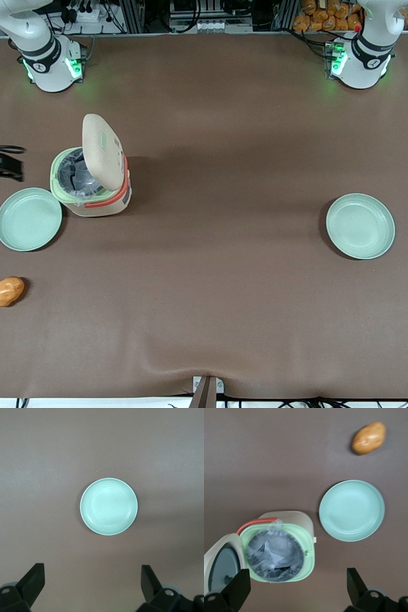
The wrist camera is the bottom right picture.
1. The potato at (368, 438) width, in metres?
I'd say 0.07 metres.
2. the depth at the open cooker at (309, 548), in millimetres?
It's about 382 millimetres away.
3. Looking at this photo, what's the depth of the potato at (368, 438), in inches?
Maybe 17 inches.
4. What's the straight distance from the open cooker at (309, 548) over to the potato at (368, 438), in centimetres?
It's about 32 centimetres.
